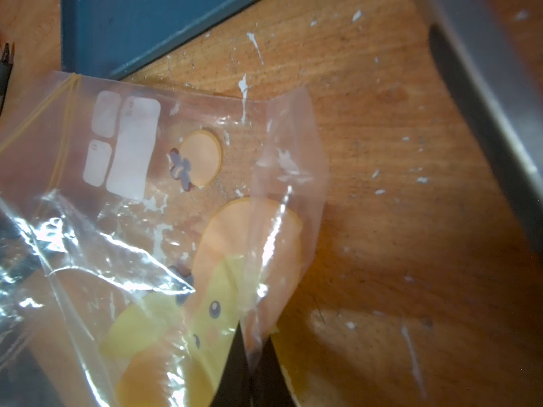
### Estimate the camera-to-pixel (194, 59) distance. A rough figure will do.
0.13 meters

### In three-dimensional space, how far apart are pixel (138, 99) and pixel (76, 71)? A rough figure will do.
0.11 meters

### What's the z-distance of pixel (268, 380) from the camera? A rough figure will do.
0.06 meters

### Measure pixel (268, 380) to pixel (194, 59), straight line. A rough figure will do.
0.15 meters

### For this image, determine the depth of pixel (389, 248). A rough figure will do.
0.08 meters

